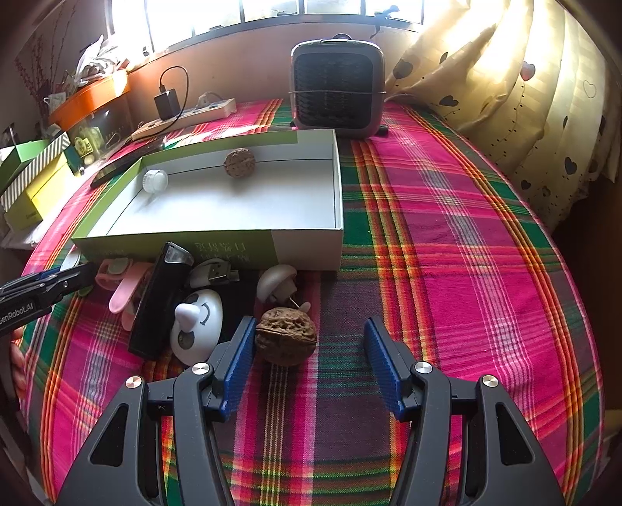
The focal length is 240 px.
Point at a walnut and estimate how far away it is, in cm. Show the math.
Location: (286, 338)
Opposite edges: (255, 334), (316, 339)
Span in pixels = sqrt((316 - 255)^2 + (339 - 334)^2) = 61 px
True span ≈ 2.8 cm
Distance = focal length * true span / span in pixels = 240 * 2.8 / 61 = 11.0 cm
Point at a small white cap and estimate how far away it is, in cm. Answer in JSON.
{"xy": [156, 180], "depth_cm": 21.1}
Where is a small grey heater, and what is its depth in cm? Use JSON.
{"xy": [338, 76], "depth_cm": 21.3}
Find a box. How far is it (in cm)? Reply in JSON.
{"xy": [283, 213], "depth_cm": 18.5}
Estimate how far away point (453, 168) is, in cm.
23.2
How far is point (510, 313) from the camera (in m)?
0.12
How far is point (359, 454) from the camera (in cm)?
8.3
